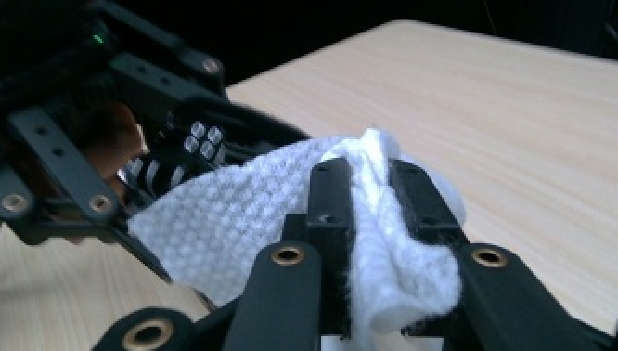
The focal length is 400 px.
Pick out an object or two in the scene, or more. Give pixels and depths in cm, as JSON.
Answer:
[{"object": "white wipe", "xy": [238, 218], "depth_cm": 10.7}]

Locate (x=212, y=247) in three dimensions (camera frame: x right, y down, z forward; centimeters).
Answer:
(-2.5, 1.9, 10.8)

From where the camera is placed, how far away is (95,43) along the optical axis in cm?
15.0

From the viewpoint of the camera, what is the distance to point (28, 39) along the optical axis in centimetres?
13.4

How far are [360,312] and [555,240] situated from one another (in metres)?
0.23

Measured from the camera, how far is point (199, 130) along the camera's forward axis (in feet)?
0.50

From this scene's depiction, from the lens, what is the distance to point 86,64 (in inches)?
5.79

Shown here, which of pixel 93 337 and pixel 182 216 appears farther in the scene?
pixel 93 337

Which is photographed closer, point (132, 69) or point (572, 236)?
point (132, 69)

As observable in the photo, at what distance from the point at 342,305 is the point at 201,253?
0.05 metres

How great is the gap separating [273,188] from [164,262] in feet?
0.14

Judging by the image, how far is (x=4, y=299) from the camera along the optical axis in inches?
11.66

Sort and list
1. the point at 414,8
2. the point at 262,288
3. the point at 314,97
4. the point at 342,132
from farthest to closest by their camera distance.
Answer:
the point at 414,8 → the point at 314,97 → the point at 342,132 → the point at 262,288

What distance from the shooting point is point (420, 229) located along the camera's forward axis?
77mm

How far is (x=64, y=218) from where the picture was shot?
128 mm

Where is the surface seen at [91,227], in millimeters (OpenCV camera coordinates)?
(-65, 16, 125)

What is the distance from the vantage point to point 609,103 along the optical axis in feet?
1.18

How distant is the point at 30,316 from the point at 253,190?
0.26m
